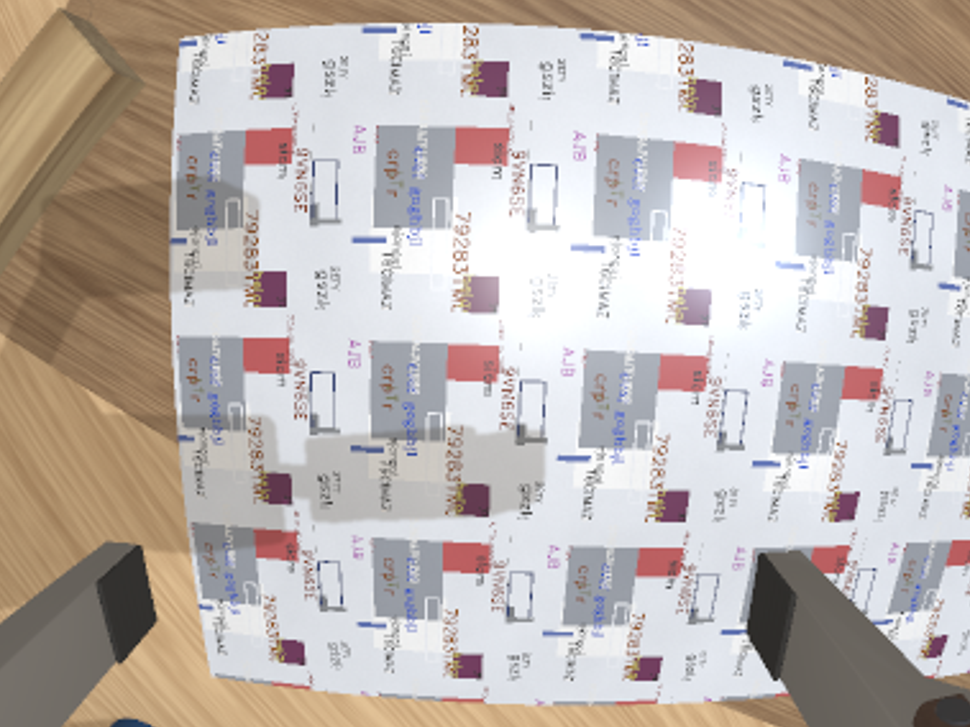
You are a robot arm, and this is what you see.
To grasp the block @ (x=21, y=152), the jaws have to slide left.
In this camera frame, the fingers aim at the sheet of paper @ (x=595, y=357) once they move up.
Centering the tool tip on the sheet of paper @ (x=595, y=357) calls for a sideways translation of 4 cm to the right.
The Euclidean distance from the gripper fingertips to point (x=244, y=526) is 12 cm.
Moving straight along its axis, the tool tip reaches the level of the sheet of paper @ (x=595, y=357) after 9 cm.
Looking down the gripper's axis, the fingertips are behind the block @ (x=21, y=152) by 7 cm.
